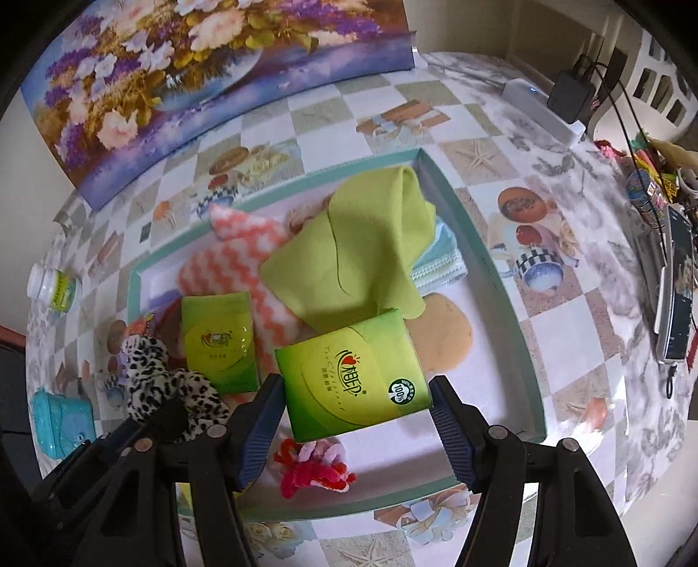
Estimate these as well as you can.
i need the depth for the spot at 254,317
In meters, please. 0.171
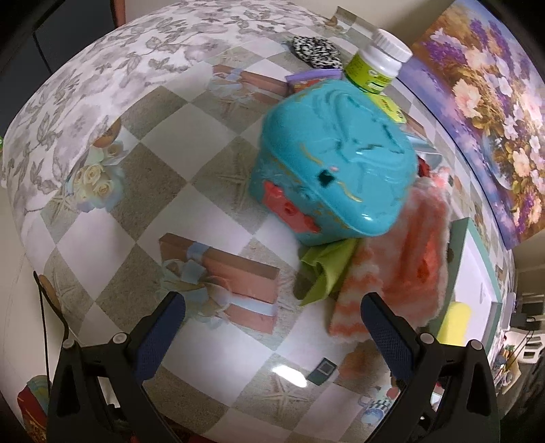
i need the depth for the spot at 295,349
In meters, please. 0.145
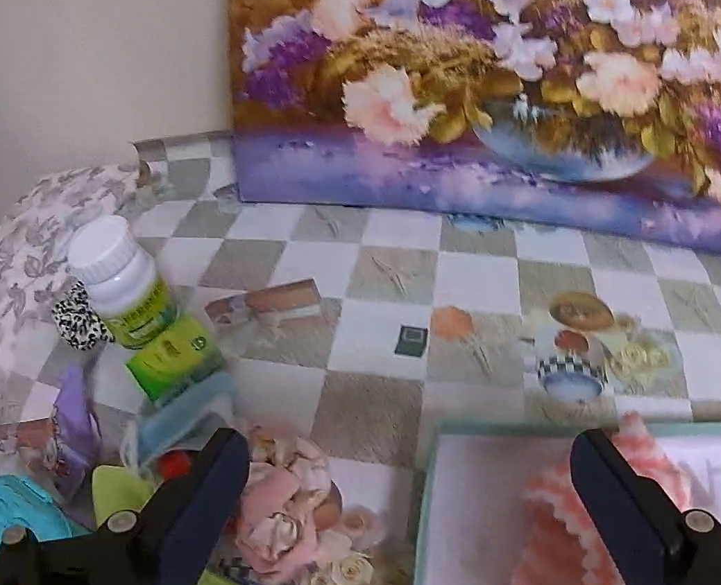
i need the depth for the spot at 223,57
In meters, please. 0.431
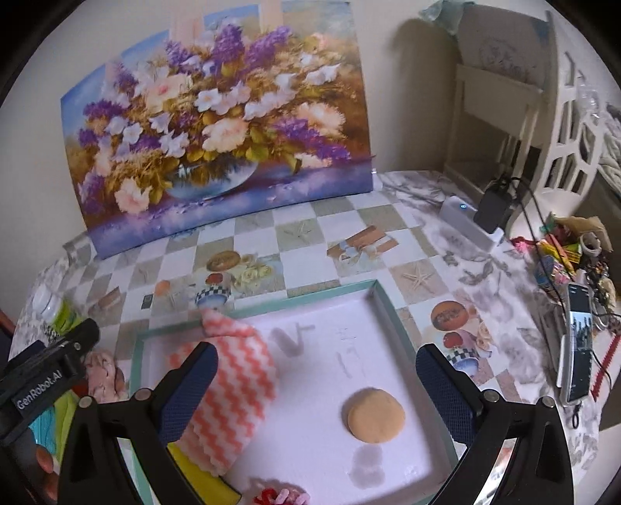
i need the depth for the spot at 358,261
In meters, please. 0.310
